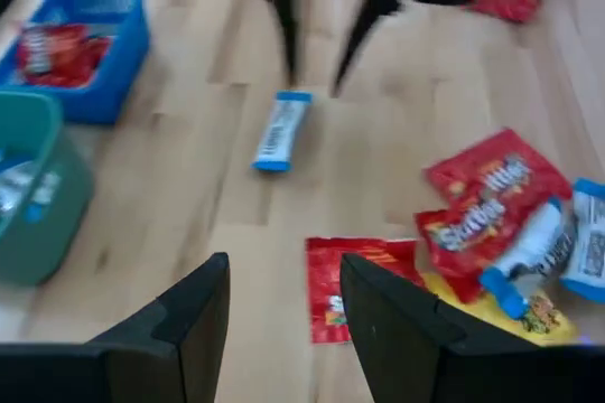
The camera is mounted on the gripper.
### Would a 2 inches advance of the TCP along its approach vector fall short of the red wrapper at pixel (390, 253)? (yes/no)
Yes

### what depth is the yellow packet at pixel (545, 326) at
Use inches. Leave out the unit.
8.5

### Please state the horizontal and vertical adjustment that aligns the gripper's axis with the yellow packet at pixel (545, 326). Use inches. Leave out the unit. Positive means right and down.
[6.5, 3.4]

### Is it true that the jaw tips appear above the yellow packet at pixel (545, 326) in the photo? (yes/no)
Yes

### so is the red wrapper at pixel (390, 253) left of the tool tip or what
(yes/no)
No

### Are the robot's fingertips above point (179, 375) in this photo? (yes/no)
Yes

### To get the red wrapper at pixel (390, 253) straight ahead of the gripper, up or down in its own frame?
down

